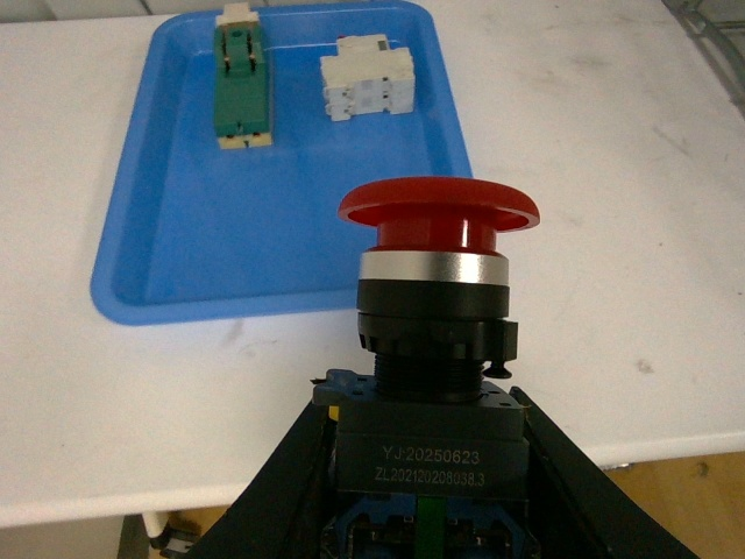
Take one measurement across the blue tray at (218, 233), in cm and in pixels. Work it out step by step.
Real size: about 26.0 cm
Opposite edges: (118, 172), (463, 145)
Size in pixels = sqrt((463 - 118)^2 + (172 - 145)^2) = 346 px
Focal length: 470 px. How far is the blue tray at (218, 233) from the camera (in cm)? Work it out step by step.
Distance from the camera = focal length * real size / size in pixels = 470 * 26.0 / 346 = 35.3 cm
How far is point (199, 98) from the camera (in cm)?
42.5
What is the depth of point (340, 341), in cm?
31.0
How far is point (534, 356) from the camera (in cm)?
30.4
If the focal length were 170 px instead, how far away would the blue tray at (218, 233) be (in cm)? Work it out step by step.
Distance from the camera = focal length * real size / size in pixels = 170 * 26.0 / 346 = 12.8 cm
